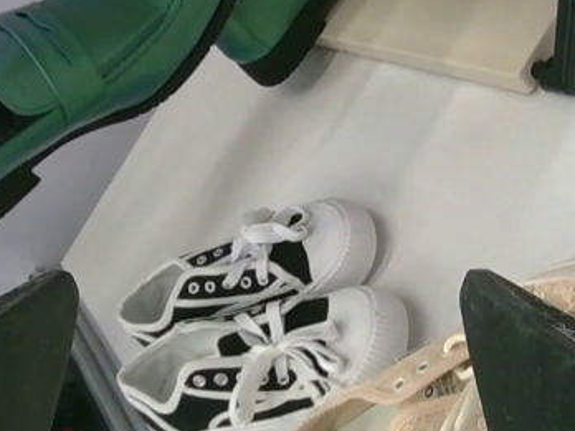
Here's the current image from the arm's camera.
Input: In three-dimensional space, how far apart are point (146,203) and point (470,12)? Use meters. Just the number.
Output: 0.464
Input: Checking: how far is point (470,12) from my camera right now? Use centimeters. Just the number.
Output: 51.8
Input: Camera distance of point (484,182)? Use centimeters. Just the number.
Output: 46.8
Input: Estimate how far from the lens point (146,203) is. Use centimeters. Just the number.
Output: 81.4
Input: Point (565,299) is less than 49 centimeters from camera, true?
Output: yes
